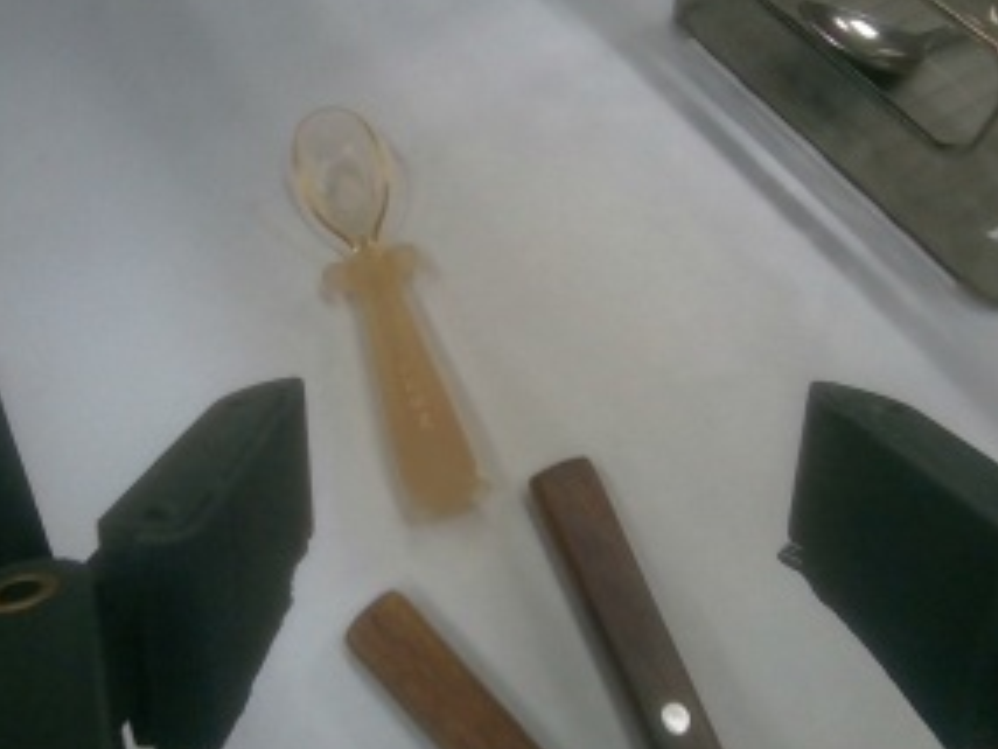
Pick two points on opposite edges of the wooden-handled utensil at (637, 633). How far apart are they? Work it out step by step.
Physical size ≈ 1.3 cm
Opposite edges: (608, 647), (662, 622)
Apparent size = √((662 − 608)² + (647 − 622)²) = 60 px
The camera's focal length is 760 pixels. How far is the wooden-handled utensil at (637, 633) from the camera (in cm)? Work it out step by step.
Depth = focal length × physical size / apparent size = 760 × 1.3 / 60 = 16.5 cm
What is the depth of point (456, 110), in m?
0.25
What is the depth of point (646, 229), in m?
0.23
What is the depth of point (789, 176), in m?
0.23
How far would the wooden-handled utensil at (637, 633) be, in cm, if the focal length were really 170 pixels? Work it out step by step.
Depth = focal length × physical size / apparent size = 170 × 1.3 / 60 = 3.7 cm
